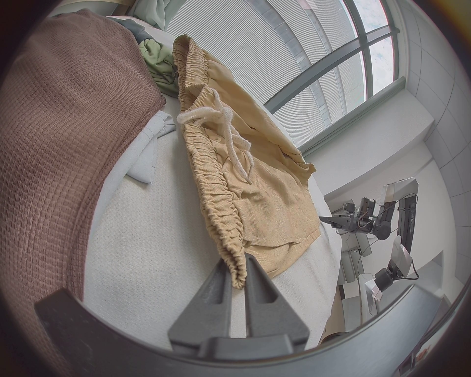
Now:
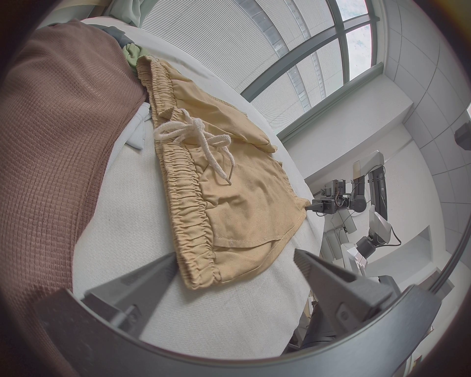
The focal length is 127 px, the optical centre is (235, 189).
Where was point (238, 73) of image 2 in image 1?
[262, 84]
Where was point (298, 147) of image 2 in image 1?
[319, 163]
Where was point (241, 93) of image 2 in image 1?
[263, 105]
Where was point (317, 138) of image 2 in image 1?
[338, 154]
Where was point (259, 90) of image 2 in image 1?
[283, 102]
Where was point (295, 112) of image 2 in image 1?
[317, 126]
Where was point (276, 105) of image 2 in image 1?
[299, 118]
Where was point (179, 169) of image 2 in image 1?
moved
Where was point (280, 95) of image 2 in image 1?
[303, 108]
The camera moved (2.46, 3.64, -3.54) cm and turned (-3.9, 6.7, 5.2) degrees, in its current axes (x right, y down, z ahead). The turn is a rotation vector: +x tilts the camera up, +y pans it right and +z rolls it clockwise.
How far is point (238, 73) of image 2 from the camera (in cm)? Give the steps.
Match in image 1: (262, 84)
Lens distortion: too large to triangulate
Depth by eye ≈ 103.2 cm
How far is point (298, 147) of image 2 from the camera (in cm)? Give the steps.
Match in image 1: (319, 163)
Lens distortion: too large to triangulate
Depth by eye ≈ 201.0 cm
